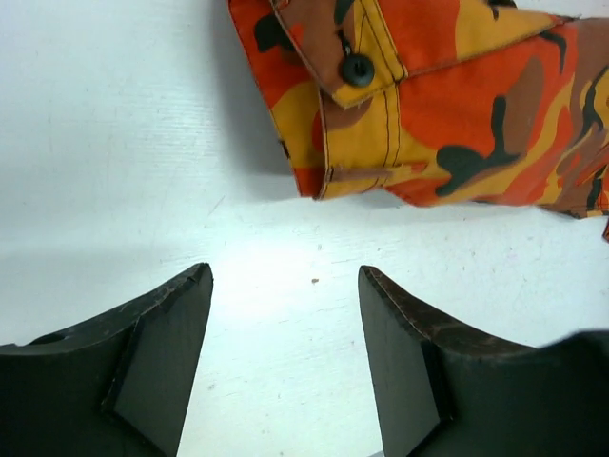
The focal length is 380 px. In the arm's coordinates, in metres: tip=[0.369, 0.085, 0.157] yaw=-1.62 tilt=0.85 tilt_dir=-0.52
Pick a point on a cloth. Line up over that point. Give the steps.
Cloth: at (466, 100)
Going straight down, the gripper lands at: (203, 229)
Gap right in the image ≈ 0.132 m
Gap up in the image ≈ 0.082 m
Image right, in the arm's axes = (cos(yaw), sin(yaw)) = (cos(-1.62), sin(-1.62)) = (-0.049, -0.999)
Image up, in the arm's axes = (-sin(yaw), cos(yaw)) = (0.999, -0.049)
Move = gap right × image right + gap up × image up = 0.132 × (-0.049, -0.999) + 0.082 × (0.999, -0.049) = (0.075, -0.136) m
Target = tip + move = (0.369, 0.085) + (0.075, -0.136) = (0.444, -0.051) m
Length of the move = √(0.075² + (-0.136)²) = 0.155 m
Lined up before the move (within 0.02 m)? 0.155 ≥ 0.02, so no
